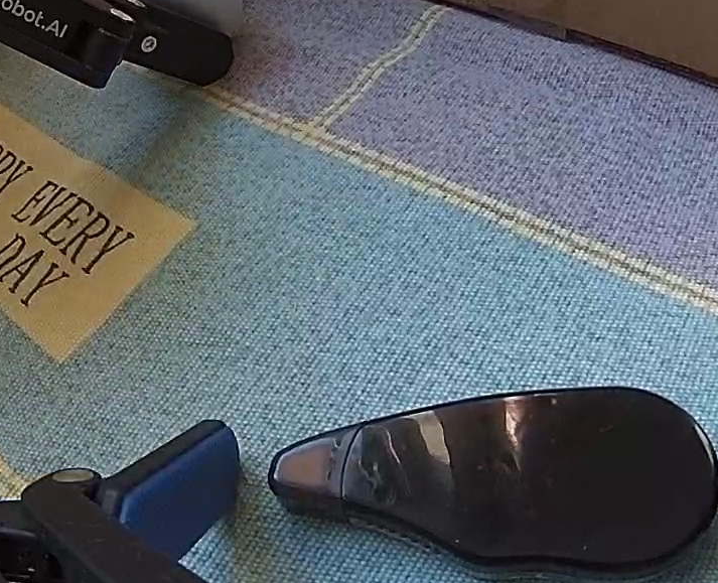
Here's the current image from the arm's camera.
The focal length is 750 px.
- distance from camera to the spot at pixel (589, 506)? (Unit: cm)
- roughly 12.9 centimetres
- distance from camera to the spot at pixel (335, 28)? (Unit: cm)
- roughly 24.8 centimetres
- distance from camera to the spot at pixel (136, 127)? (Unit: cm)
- roughly 22.8 centimetres
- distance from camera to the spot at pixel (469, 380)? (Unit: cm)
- roughly 16.3 centimetres
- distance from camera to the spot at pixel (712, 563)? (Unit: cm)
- roughly 13.0 centimetres
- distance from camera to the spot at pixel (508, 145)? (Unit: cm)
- roughly 20.5 centimetres
